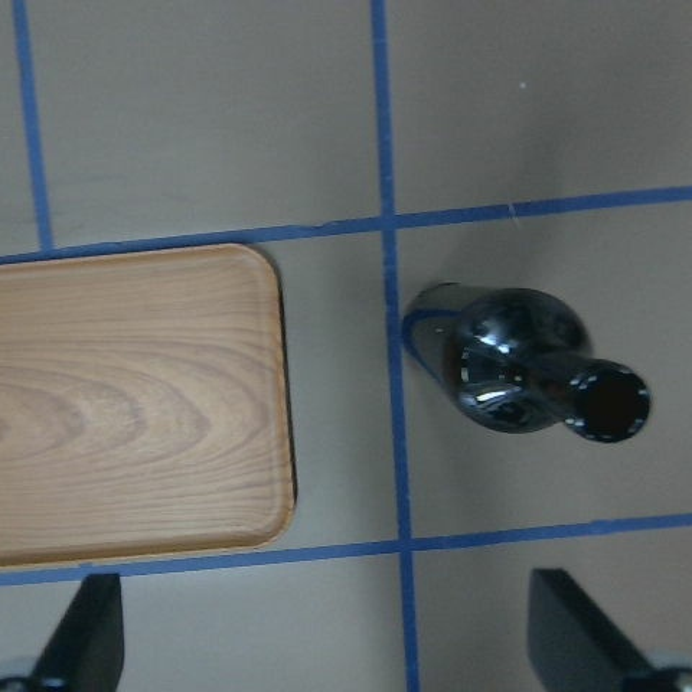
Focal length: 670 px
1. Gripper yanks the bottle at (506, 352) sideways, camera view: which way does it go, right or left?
left
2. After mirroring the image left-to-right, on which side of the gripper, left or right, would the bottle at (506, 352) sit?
left
